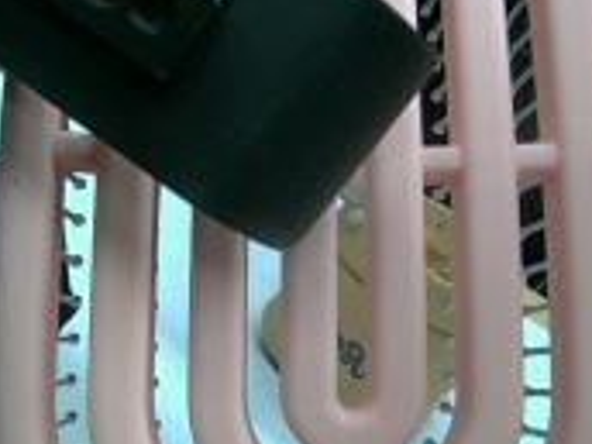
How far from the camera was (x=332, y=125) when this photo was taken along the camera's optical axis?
0.221ft

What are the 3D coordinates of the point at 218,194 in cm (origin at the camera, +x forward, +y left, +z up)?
(6.7, 0.7, 0.3)

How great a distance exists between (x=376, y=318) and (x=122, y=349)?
0.079 ft

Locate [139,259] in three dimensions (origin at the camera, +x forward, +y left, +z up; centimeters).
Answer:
(7.1, 1.5, -0.4)

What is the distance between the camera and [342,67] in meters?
0.07

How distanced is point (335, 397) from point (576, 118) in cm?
3.5

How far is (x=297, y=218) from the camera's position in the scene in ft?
0.23

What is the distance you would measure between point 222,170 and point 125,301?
1.8 cm

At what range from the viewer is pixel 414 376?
0.237 feet

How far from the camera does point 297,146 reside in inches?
2.61

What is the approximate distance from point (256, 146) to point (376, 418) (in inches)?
1.11

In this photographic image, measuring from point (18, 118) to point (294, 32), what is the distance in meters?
0.03

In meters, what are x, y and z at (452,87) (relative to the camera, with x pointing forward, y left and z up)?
(0.074, -0.015, 0.013)

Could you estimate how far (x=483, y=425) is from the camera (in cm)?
7.1

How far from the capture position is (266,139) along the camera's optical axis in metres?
0.06

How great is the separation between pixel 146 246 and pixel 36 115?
0.052 feet

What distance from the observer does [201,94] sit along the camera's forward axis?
0.06 m

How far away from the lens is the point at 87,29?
0.186ft
